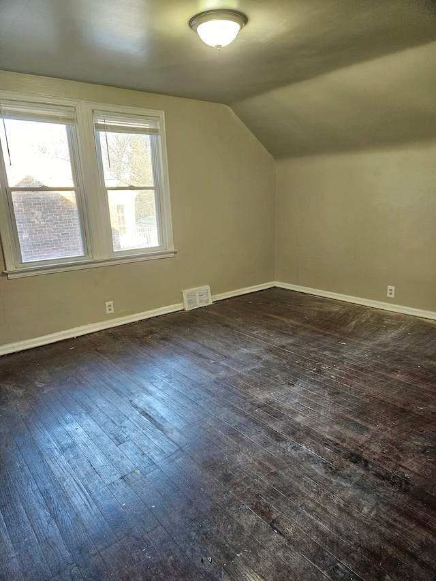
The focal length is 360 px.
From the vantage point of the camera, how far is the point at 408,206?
3.96m

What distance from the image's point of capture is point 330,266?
4.84m

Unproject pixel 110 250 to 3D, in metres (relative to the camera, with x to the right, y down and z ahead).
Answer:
(-1.17, -0.43, 3.89)

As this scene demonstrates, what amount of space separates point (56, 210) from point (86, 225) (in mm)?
316

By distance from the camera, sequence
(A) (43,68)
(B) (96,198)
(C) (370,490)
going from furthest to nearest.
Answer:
(B) (96,198) → (A) (43,68) → (C) (370,490)

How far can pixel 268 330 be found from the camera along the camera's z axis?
380cm

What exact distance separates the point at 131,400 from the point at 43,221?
78.1 inches

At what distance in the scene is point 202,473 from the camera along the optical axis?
1859mm

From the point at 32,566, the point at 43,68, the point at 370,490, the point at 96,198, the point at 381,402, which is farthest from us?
the point at 96,198

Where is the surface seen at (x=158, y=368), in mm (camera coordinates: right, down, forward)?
(-504, 656, 3037)

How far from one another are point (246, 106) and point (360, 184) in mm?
1654

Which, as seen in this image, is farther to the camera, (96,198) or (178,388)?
(96,198)

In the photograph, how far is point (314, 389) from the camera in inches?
103

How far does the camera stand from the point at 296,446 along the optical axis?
6.66ft

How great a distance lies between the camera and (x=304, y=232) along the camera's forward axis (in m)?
5.06

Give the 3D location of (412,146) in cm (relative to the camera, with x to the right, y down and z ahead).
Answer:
(206, -153, 380)

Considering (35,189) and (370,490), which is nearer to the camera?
(370,490)

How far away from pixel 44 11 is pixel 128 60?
2.90 ft

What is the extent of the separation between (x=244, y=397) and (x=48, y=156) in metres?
2.81

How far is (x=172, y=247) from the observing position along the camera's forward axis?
14.2 feet

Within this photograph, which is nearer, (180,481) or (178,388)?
(180,481)

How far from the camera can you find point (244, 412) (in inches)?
93.4

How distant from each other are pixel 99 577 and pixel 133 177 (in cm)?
351
